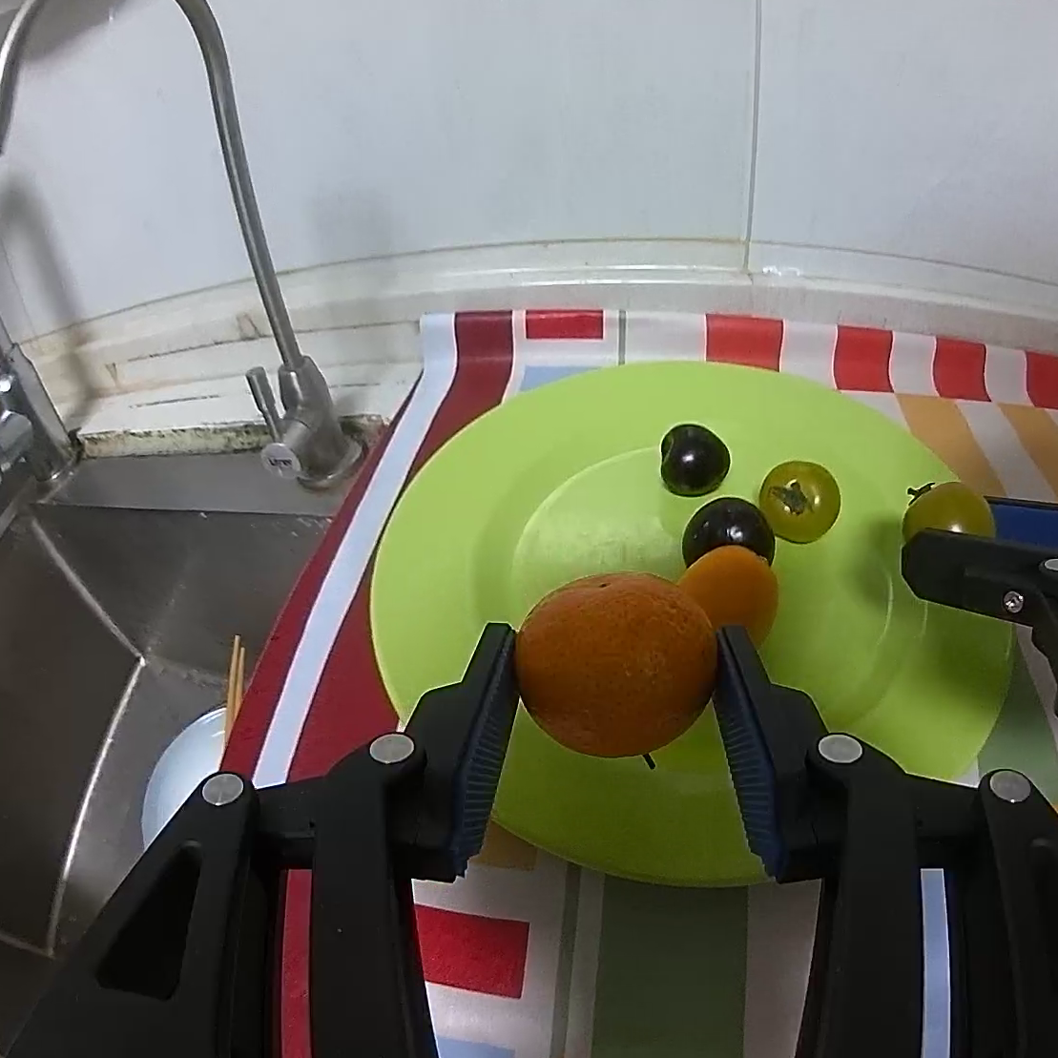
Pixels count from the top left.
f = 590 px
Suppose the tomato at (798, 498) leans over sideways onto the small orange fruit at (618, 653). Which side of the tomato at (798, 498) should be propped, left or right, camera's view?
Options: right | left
left
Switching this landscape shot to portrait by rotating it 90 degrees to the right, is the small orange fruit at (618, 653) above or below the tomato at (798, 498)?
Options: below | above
above
